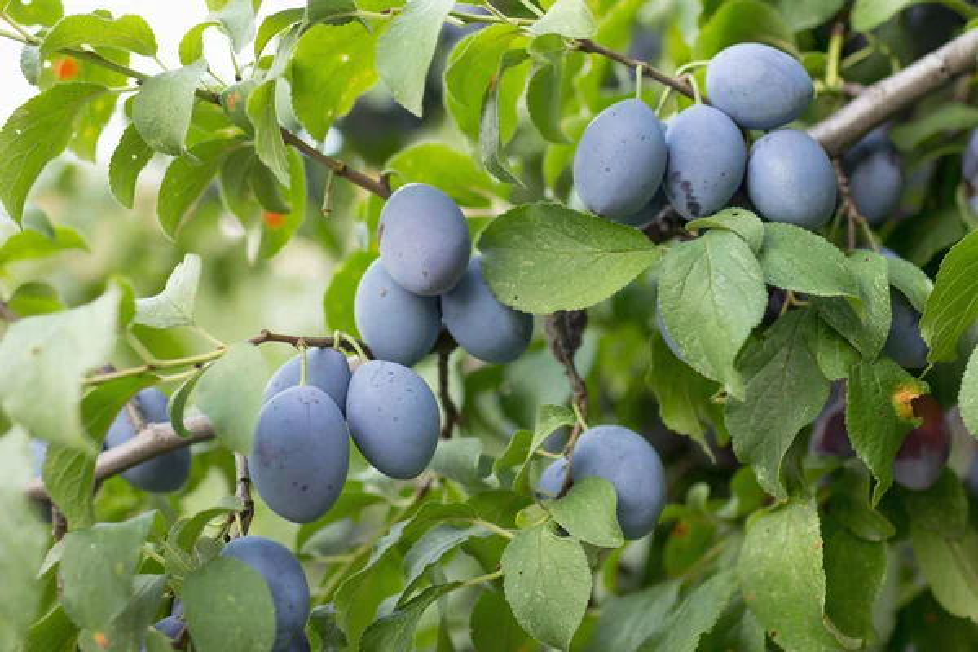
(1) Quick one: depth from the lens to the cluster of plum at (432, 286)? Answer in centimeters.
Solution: Maybe 53.2 centimeters.
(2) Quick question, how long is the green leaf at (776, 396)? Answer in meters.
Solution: I'd say 0.060 meters.
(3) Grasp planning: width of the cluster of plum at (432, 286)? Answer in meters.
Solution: 0.066 meters wide.
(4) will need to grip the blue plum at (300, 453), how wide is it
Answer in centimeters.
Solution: Best guess: 3.1 centimeters.
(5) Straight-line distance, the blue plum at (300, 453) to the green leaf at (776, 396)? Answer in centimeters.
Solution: roughly 16.2 centimeters
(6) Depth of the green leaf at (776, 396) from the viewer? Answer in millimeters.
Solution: Looks like 524 millimeters.
